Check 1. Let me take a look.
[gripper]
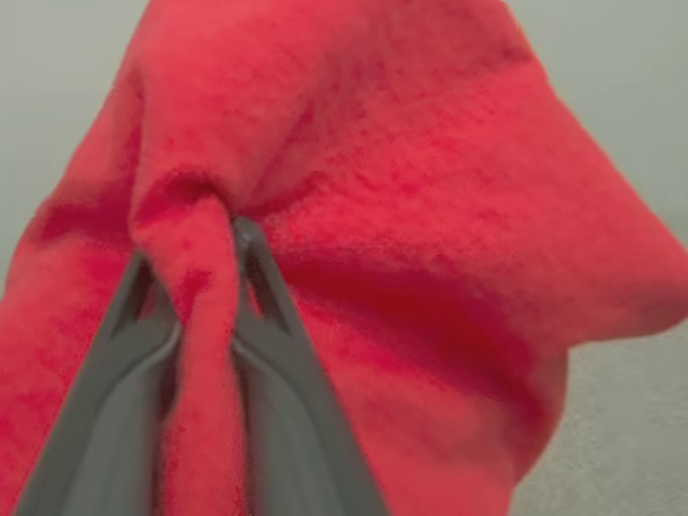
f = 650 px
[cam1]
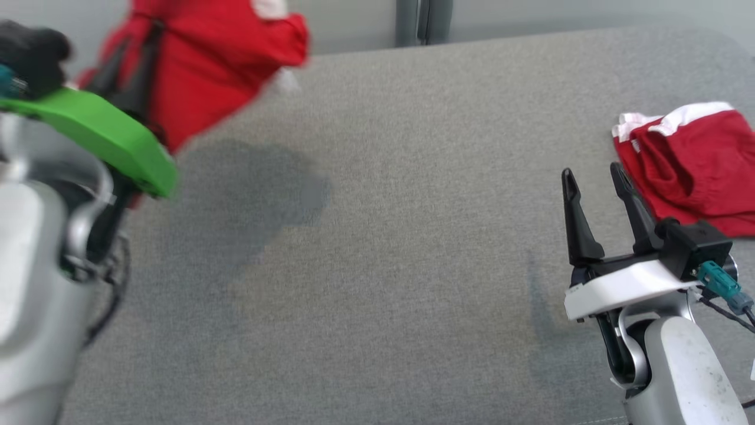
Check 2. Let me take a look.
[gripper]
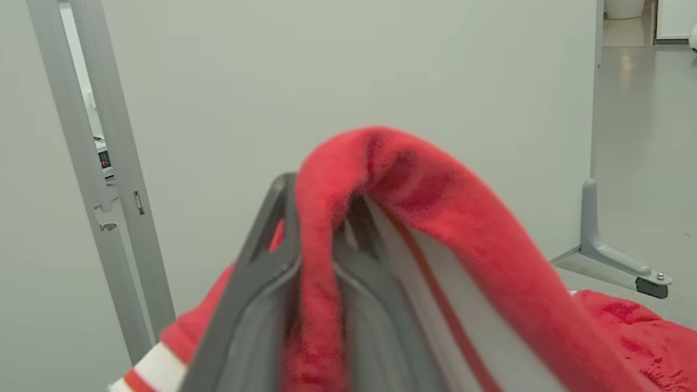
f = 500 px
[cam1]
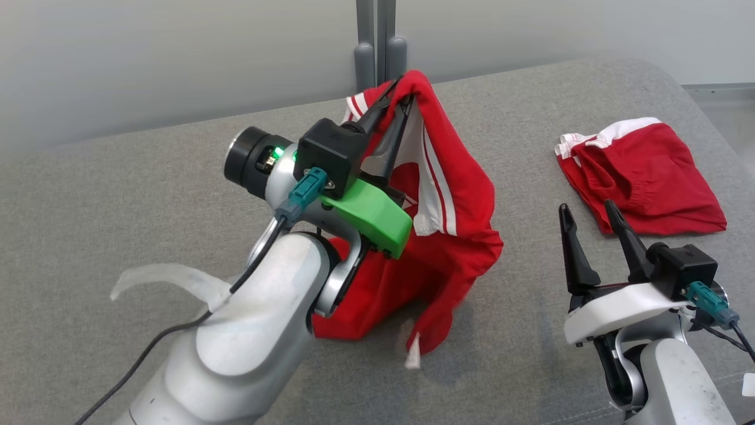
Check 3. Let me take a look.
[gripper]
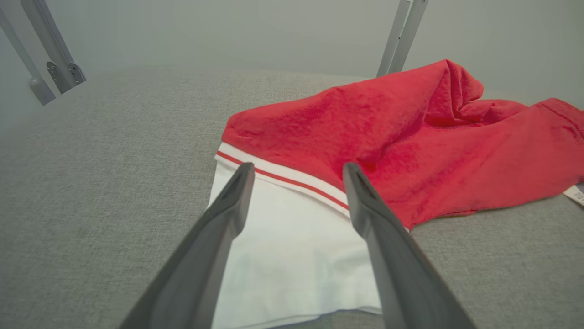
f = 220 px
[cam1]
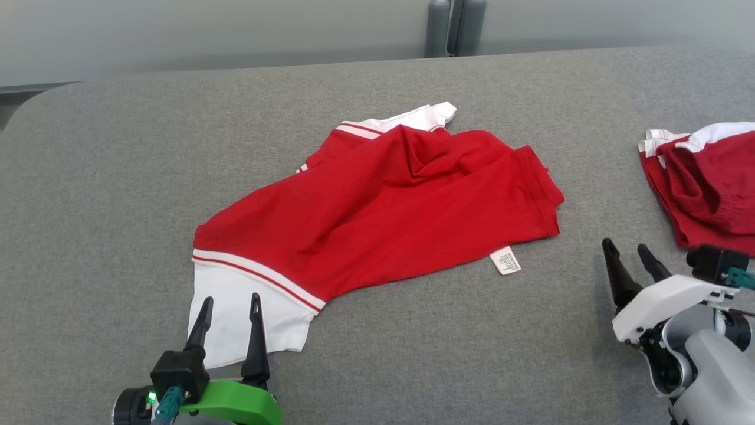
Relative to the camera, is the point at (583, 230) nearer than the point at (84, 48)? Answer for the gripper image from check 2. no
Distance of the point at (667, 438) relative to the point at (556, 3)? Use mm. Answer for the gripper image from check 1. 498
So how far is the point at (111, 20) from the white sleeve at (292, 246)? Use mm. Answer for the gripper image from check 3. 796
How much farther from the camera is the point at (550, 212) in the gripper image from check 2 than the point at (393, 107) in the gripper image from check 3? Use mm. 972
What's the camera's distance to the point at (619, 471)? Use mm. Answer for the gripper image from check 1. 440
